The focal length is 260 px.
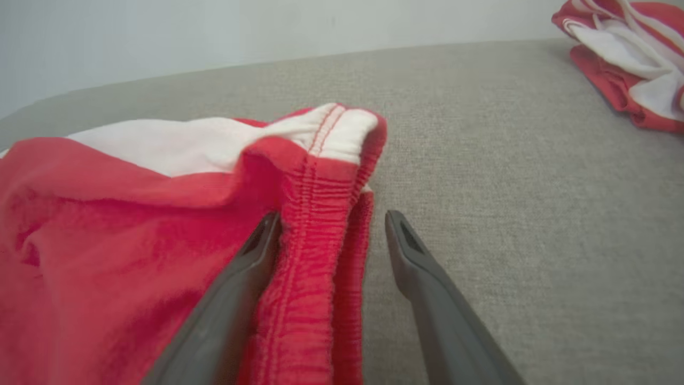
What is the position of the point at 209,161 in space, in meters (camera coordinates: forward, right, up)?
(0.127, -0.065, 0.026)

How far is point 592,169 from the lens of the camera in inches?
5.14

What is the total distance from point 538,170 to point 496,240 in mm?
53

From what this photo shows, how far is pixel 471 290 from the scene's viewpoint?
0.336 feet

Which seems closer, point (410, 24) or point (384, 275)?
point (384, 275)

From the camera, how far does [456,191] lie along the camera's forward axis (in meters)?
0.133

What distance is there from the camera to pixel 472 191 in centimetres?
13.1

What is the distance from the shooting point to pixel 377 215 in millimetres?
130

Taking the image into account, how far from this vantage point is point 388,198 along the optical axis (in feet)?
0.444

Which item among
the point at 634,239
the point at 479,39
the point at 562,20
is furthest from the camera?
the point at 479,39

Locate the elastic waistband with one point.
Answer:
(316,213)

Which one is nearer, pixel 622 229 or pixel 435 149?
pixel 622 229

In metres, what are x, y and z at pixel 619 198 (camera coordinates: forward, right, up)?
(0.118, 0.132, 0.008)

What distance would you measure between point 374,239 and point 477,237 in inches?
1.79

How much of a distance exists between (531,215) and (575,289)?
0.035 metres

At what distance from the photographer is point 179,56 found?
19.84 inches

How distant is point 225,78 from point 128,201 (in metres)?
0.217

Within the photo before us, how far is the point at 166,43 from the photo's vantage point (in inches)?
19.25
